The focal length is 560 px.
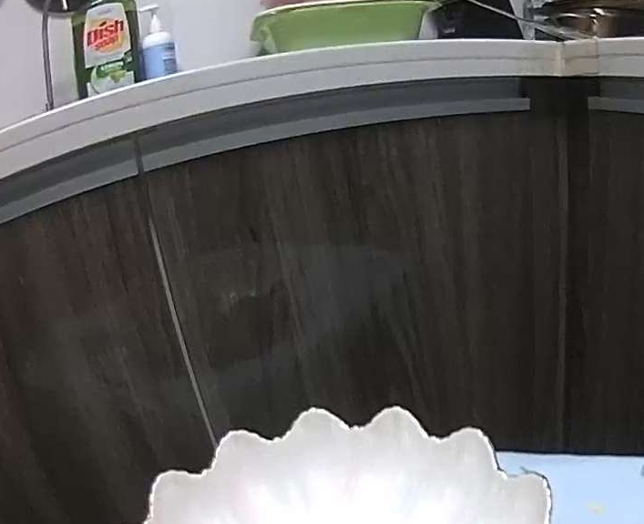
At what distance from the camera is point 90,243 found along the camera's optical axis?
1.540 feet

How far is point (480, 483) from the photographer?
1.070ft

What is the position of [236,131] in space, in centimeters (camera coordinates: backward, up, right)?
(-48.8, 11.7, -7.9)

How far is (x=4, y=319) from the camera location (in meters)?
0.46

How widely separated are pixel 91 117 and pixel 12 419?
0.919 feet

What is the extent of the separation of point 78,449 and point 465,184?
1.543 ft

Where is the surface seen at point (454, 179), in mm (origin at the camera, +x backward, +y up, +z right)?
(-562, 87, 131)

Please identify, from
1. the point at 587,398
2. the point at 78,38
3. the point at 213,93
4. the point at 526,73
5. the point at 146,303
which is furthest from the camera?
the point at 78,38

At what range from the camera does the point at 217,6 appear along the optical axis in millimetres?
920

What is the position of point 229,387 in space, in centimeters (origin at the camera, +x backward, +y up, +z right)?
(-54.0, -11.8, -9.4)

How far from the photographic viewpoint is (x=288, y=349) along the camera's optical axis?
1.803 ft

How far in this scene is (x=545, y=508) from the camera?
0.28 m

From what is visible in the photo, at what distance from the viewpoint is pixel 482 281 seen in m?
0.60

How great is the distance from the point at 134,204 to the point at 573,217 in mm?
465

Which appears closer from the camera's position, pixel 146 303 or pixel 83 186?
pixel 83 186

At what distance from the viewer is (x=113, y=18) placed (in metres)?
0.81

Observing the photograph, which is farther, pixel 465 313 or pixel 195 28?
pixel 195 28

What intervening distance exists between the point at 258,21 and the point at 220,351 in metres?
0.52

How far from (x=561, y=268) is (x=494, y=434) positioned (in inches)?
8.96

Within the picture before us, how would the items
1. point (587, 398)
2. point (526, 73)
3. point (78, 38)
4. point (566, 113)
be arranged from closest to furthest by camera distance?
point (526, 73) < point (566, 113) < point (587, 398) < point (78, 38)

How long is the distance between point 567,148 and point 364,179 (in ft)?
0.79

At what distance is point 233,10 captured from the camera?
930 mm
